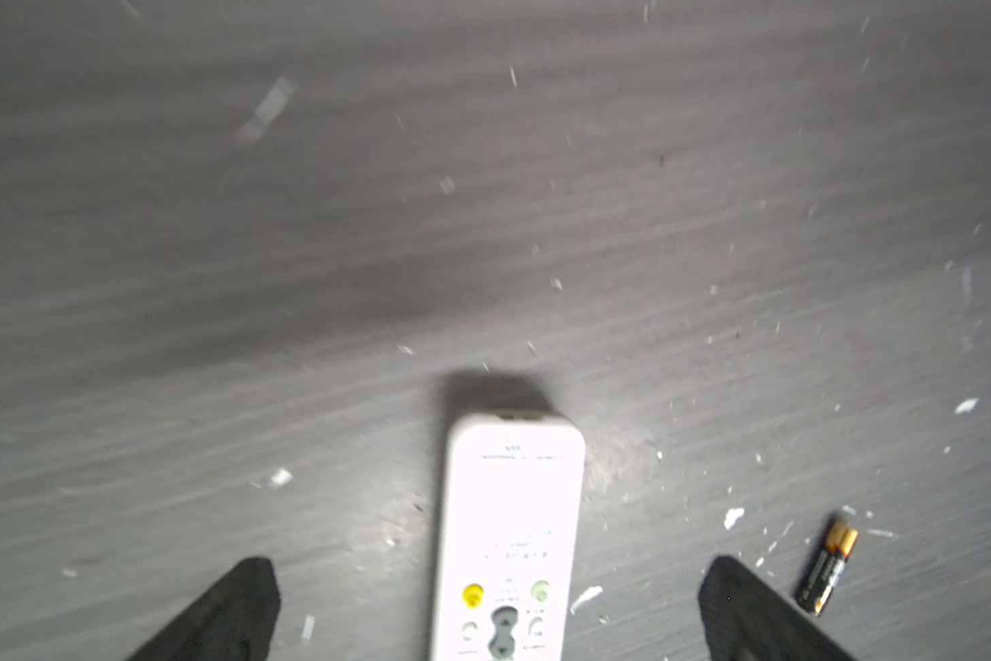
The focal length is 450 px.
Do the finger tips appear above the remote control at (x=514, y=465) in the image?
no
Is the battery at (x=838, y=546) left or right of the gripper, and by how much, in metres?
right 0.169 m
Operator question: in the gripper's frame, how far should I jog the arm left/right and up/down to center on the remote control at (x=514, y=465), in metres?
right 0.012 m, then down 0.023 m
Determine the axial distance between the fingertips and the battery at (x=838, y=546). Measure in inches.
around 3.3 in
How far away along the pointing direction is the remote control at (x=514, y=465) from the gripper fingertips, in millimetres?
around 59 mm
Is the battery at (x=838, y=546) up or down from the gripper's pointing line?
down
